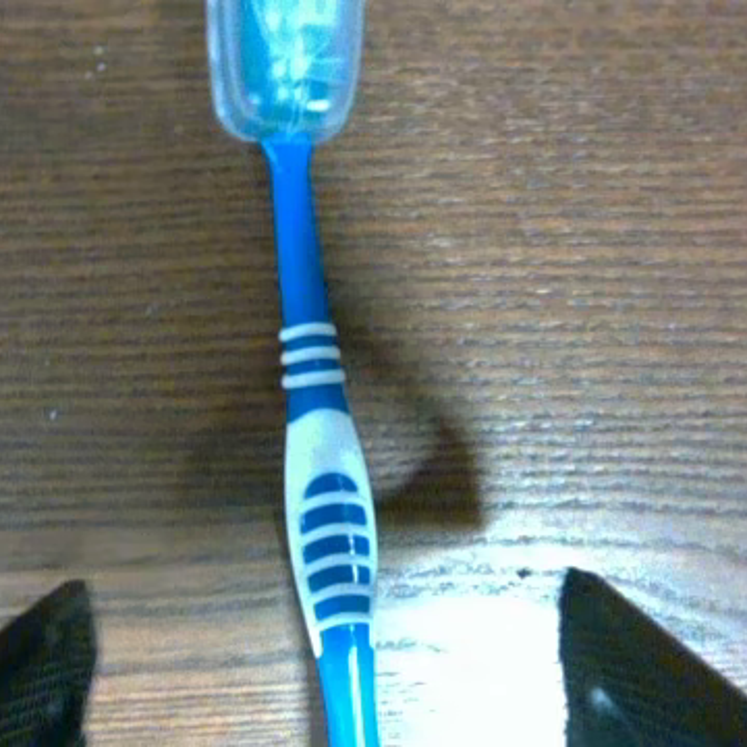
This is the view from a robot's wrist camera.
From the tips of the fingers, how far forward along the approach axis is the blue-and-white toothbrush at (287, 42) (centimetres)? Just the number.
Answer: 2.8
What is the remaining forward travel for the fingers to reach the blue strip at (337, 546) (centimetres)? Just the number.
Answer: 0.6
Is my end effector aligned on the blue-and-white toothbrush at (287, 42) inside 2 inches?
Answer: no
